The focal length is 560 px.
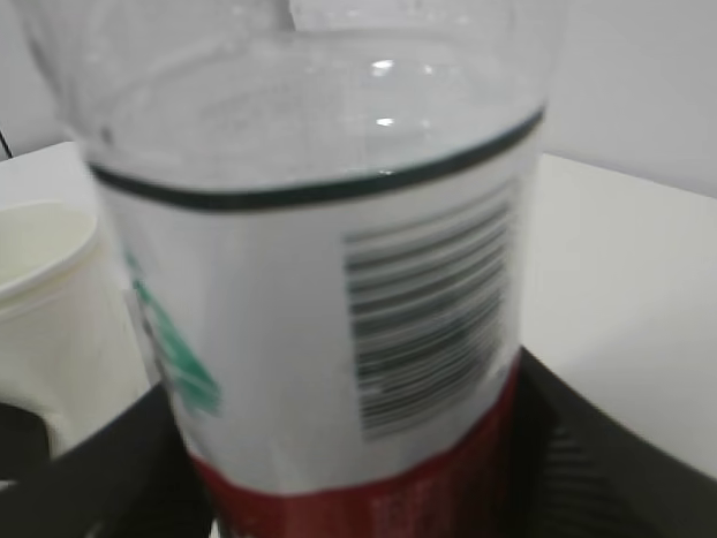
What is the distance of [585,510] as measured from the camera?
0.07 m

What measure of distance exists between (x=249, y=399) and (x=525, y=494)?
51mm

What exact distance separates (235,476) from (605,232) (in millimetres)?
264

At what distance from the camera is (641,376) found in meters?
0.20

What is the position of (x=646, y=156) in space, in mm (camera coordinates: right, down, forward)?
(166, -65, 325)

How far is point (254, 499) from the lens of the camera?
0.07 meters

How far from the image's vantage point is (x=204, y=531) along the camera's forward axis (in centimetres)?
9.6

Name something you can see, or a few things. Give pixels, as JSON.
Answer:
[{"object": "cup", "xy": [46, 304]}]

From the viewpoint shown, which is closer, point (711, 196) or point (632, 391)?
point (632, 391)

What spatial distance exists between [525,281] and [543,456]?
0.19 meters

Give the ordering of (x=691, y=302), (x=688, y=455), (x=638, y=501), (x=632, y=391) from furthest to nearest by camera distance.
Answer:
(x=691, y=302)
(x=632, y=391)
(x=688, y=455)
(x=638, y=501)

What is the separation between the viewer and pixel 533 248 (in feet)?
0.95

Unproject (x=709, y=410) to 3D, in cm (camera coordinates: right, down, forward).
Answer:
(11.4, 4.6, 18.6)

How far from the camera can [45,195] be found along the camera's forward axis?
0.51m

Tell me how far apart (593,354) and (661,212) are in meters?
0.12

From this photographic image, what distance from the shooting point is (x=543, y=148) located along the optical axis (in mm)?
387

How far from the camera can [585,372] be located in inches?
8.26

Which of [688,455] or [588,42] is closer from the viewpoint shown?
[688,455]
